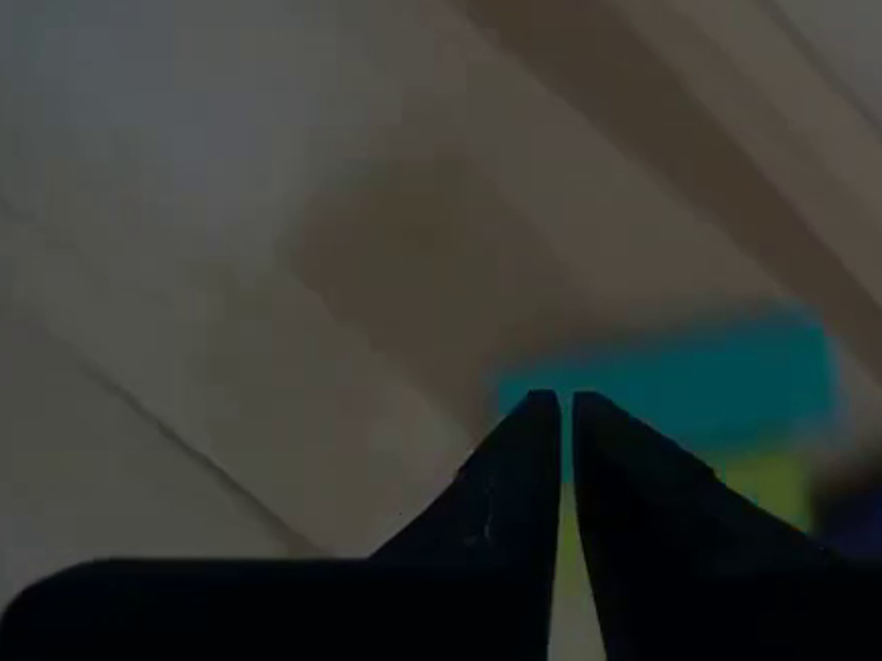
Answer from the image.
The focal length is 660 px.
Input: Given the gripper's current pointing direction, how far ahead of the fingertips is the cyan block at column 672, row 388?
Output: About 0.04 metres along the axis.
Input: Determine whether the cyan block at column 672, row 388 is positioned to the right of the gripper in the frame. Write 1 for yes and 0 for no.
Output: 1
